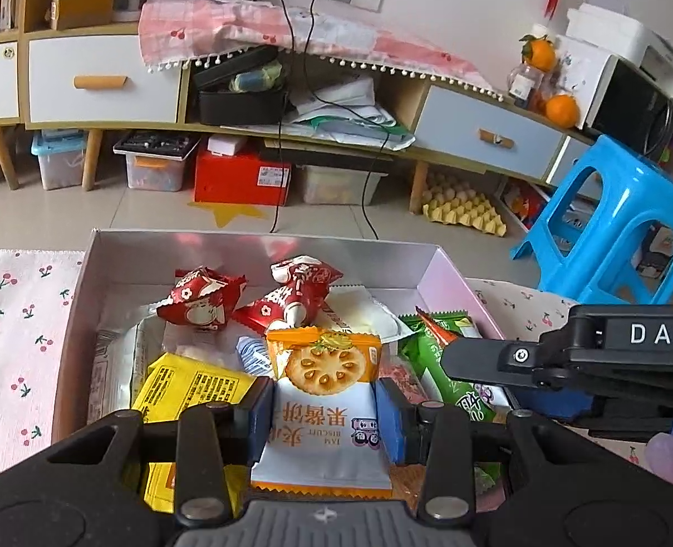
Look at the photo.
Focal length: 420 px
Prompt: Which lies at the greater depth: the spot at pixel x=485, y=194 or the spot at pixel x=133, y=98?
Response: the spot at pixel x=485, y=194

Prompt: I'm trying to tell which is farther from the camera, the spot at pixel x=472, y=116 or the spot at pixel x=77, y=259.
Response: the spot at pixel x=472, y=116

Prompt: camera to the spot at pixel x=554, y=58 distance pls
In centimetres, please. Round it.
Response: about 79 centimeters

